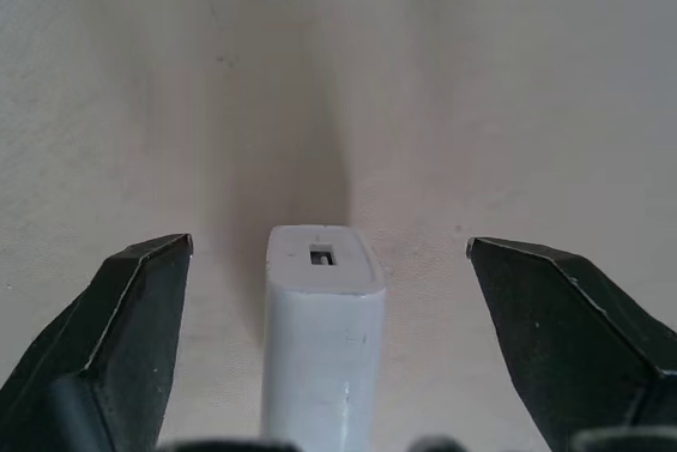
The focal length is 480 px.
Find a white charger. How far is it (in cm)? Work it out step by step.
Position in the image: (325, 313)
Opposite edges: (265, 350), (379, 354)
Size in the image = sqrt((379 - 265)**2 + (354 - 350)**2) = 114 px
Real size ~ 2.3 cm
Depth = focal length * real size / size in the image = 480 * 2.3 / 114 = 9.7 cm
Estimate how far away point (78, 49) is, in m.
0.111
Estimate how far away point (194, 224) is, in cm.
12.5
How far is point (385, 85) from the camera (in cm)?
11.6
